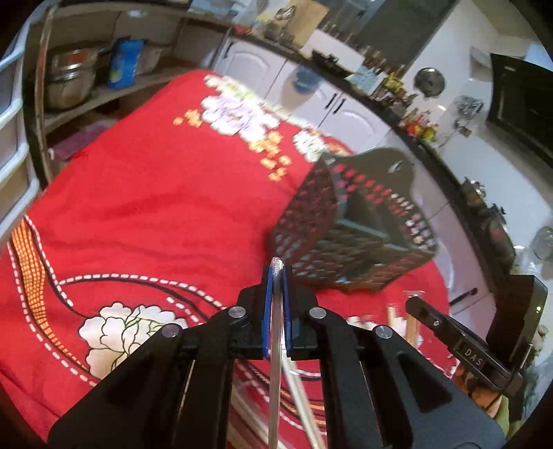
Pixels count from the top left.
Point [147, 210]: more than 80 mm from the lens or not? True or false? Answer: True.
Point [356, 217]: more than 80 mm from the lens or not? True or false? Answer: True.
Point [389, 69]: more than 500 mm from the lens or not? True or false? Answer: True.
Point [301, 43]: more than 2000 mm from the lens or not? True or false? Answer: False.
Point [296, 232]: more than 90 mm from the lens or not? True or false? Answer: True.
Point [167, 74]: more than 300 mm from the lens or not? True or false? Answer: True.
Can you tell how far point [142, 289] is from the camera? No need to be exact. Answer: 141 mm.
What's the as-the-crow-flies distance from point [147, 210] to point [301, 43]? No need to be exact. Answer: 1849 mm.
